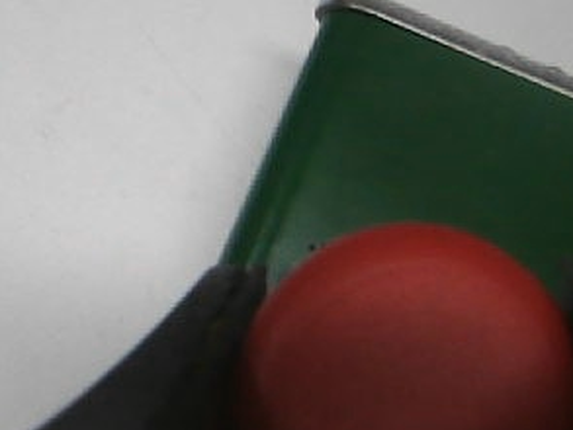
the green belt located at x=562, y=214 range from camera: 214 mm.
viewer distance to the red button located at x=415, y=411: 101 mm.
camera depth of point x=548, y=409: 102 mm.
